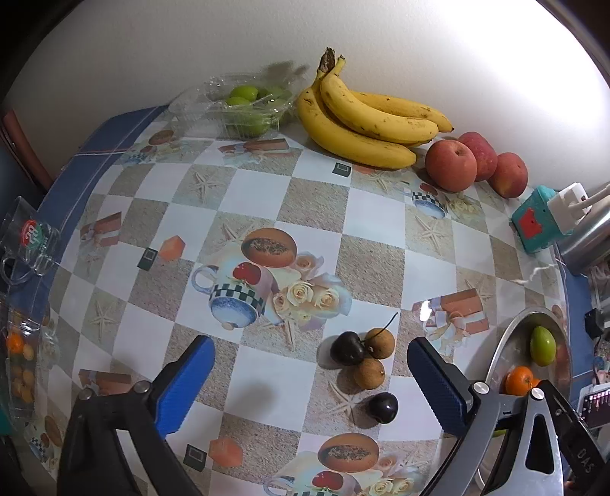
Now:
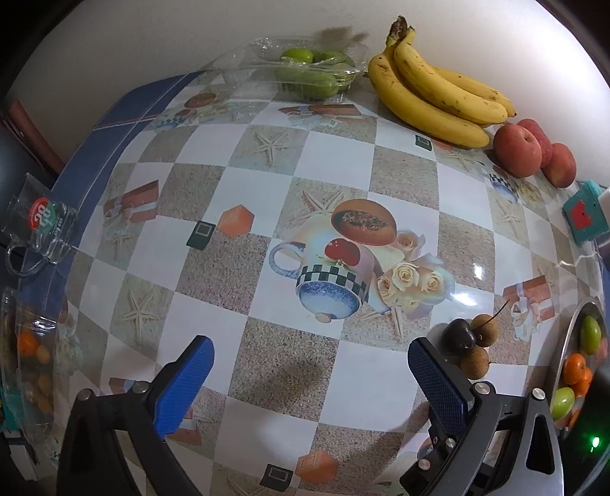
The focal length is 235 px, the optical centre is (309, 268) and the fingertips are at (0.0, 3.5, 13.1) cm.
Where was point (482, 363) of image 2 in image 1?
[371, 374]
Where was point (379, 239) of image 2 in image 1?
[279, 262]
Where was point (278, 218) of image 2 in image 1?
[201, 245]
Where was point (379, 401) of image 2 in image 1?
[274, 400]
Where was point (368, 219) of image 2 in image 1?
[272, 245]
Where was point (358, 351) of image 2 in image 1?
[254, 354]
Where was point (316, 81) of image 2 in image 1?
[247, 121]
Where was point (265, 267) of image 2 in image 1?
[189, 285]
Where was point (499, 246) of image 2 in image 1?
[411, 262]
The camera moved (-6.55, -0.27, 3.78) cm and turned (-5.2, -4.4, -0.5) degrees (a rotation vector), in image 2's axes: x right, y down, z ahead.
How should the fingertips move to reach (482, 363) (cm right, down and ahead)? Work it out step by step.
In image 1: (371, 374)
Lens distortion: too large to triangulate
Estimated depth ≈ 12.5 cm
Right of the camera ≈ 12.5 cm
Down from the camera ≈ 6.8 cm
From the fingertips = (right, down, depth) - fingertips = (12.5, 6.8, 12.5) - (0.0, 3.5, 13.1) = (12.5, 3.3, -0.6) cm
Between the fingers? no
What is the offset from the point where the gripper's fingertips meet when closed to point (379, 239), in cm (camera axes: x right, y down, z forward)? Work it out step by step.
In image 1: (279, 262)
Lens distortion: small
With the camera's turn undone = (279, 262) rotated by (5.2, 4.4, 0.5) degrees = (297, 240)
Disparity in x = 297 - 379 = -82 px
Pixels from centre = 297 - 309 = -12 px
Depth = (focal length · move right - pixels from centre · move ahead) / disparity = (235 · (-6.55) - (-12) · 3.78) / (-82) = (-1539.25 - (-45.36)) / (-82) = -1493.89 / (-82) = 18.2 cm
Right of the camera ≈ 5.7 cm
Down from the camera ≈ -2.4 cm
From the fingertips = (right, down, depth) - fingertips = (5.7, -2.4, 18.2) - (0.0, 3.5, 13.1) = (5.7, -5.9, 5.1) cm
Between the fingers? no
